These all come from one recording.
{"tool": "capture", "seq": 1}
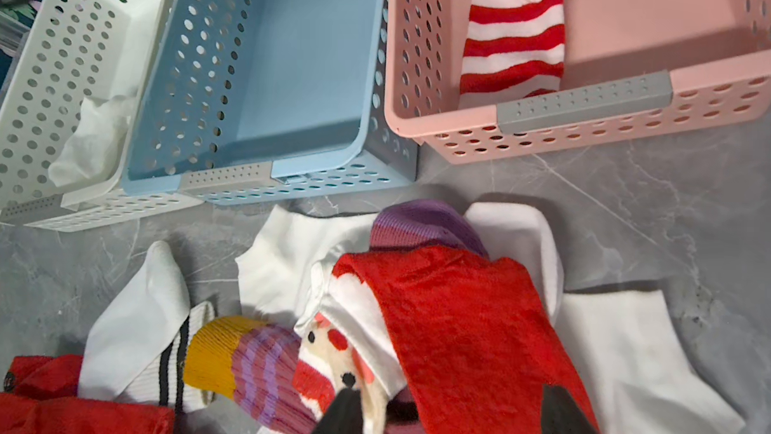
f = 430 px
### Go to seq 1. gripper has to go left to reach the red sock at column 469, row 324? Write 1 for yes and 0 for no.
0

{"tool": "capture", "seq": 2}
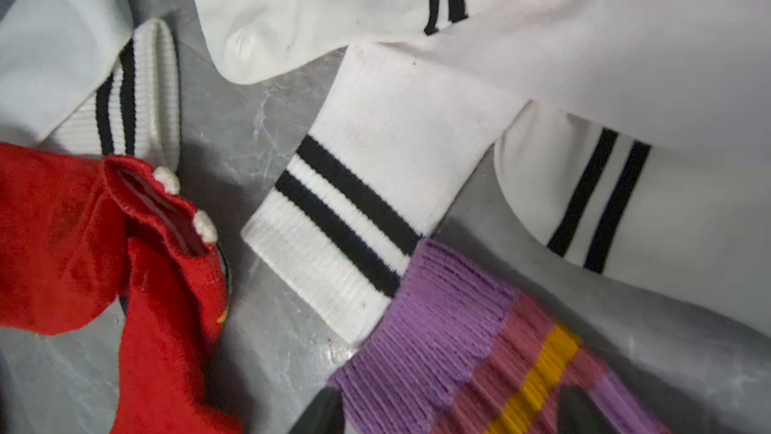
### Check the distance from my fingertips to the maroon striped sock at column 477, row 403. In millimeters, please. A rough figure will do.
approximately 63 millimetres

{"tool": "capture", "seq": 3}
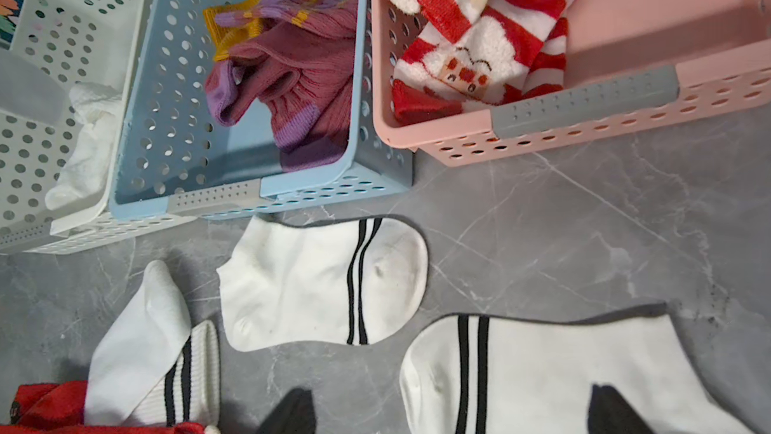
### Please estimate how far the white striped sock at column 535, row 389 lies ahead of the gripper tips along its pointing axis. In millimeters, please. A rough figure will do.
approximately 99 millimetres

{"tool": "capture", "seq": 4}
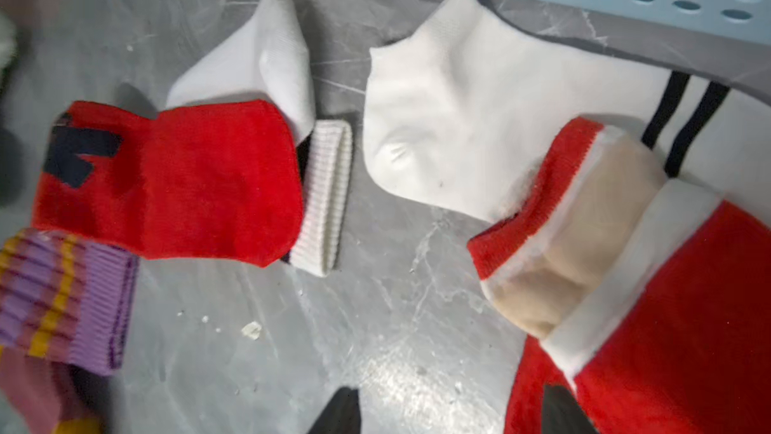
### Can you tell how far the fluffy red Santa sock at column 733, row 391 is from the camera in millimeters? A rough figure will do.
approximately 116 millimetres

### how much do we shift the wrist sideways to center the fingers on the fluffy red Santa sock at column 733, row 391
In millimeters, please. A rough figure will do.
79 millimetres to the right

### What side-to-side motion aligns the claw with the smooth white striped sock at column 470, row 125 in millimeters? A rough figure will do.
13 millimetres to the right

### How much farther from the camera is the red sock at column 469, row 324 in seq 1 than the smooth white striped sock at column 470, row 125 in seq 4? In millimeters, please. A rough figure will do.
38 millimetres

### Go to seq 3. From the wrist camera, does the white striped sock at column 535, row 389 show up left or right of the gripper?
right

